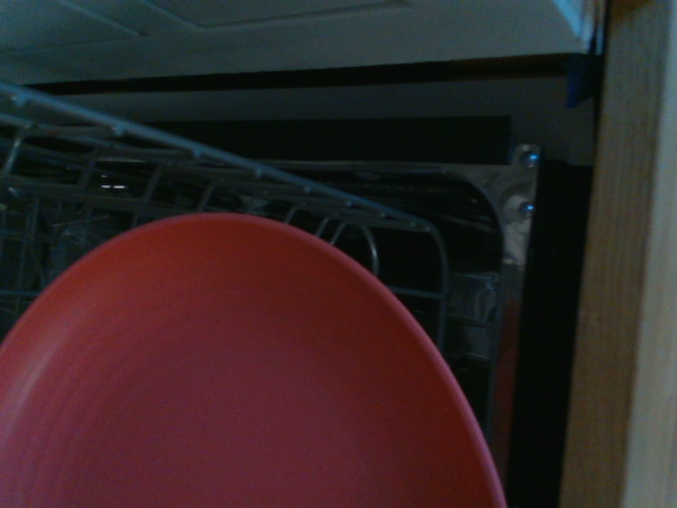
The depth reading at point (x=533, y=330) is 335 millimetres.
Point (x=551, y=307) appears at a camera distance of 339 millimetres.
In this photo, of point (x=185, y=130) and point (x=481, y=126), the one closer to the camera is point (x=481, y=126).
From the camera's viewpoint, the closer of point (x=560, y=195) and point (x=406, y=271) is point (x=560, y=195).
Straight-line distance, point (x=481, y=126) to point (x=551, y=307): 103 millimetres.
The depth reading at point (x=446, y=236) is 387 millimetres.
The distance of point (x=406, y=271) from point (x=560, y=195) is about 108 millimetres.
